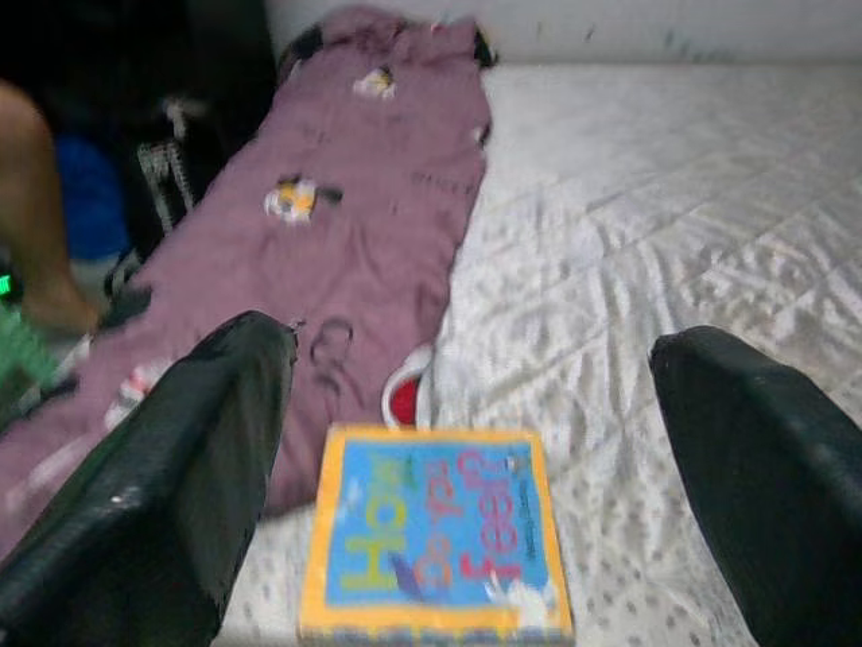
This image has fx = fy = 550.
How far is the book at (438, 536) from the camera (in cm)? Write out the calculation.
True size ~ 18.7 cm
Opposite edges: (312, 532), (558, 540)
Size in pixels = sqrt((558 - 312)**2 + (540 - 532)**2) = 246 px
Distance from the camera = focal length * true size / size in pixels = 550 * 18.7 / 246 = 41.8 cm
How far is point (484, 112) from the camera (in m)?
1.03
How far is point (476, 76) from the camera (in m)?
1.16
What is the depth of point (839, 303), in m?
0.61
